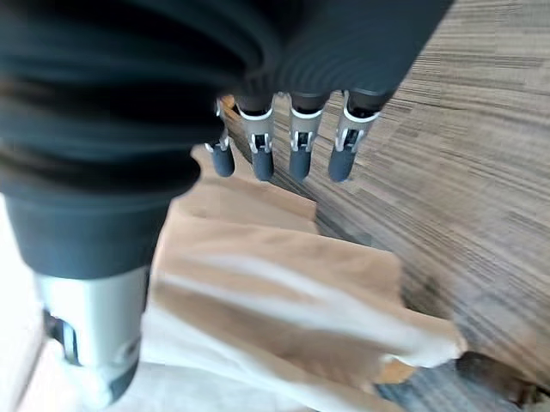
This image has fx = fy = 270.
* **pixel (435, 203) depth from viewpoint:** 23.9 in
* **pixel (168, 181) z distance from camera:** 2.4 in
* **pixel (235, 324) depth from viewpoint:** 9.8 in
* **pixel (514, 209) depth:** 19.8 in
* **viewer distance to pixel (485, 366):** 18.2 in
